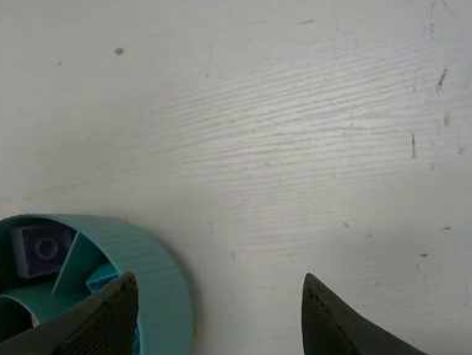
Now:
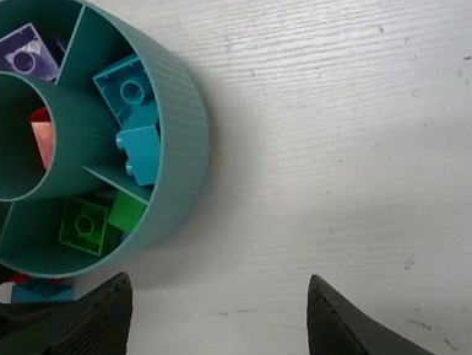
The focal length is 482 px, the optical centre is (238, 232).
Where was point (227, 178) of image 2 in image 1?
[210, 348]
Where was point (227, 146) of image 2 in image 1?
[210, 319]
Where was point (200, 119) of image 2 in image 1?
[182, 307]
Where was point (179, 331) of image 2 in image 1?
out of view
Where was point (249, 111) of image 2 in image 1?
[229, 289]
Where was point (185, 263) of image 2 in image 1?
out of view
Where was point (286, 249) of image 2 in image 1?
out of view
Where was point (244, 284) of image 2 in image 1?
out of view
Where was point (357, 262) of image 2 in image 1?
out of view
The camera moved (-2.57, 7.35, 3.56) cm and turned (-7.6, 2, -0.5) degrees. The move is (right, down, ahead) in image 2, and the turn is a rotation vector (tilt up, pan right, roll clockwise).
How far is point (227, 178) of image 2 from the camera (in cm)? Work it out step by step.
In image 1: (210, 348)
Lens distortion: small
Without the rotation = (210, 348) rotated by (7.6, -2, 0.5) degrees = (193, 282)
Parallax in y = 282 − 178 = 104 px
Pixels from centre = 282 − 232 = 50 px
Depth = (focal length × move down − pixels from centre × move ahead) / parallax = (482 × 7.35 − 50 × 3.56) / 104 = (3542.7 − 178) / 104 = 3364.7 / 104 = 32.4 cm
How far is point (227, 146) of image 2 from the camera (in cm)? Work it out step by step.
In image 1: (210, 319)
Lens distortion: small
Without the rotation = (210, 319) rotated by (7.6, -2, 0.5) degrees = (193, 254)
Parallax in y = 254 − 146 = 108 px
Pixels from centre = 254 − 232 = 22 px
Depth = (focal length × move down − pixels from centre × move ahead) / parallax = (482 × 7.35 − 22 × 3.56) / 108 = (3542.7 − 78.32) / 108 = 3464.38 / 108 = 32.1 cm
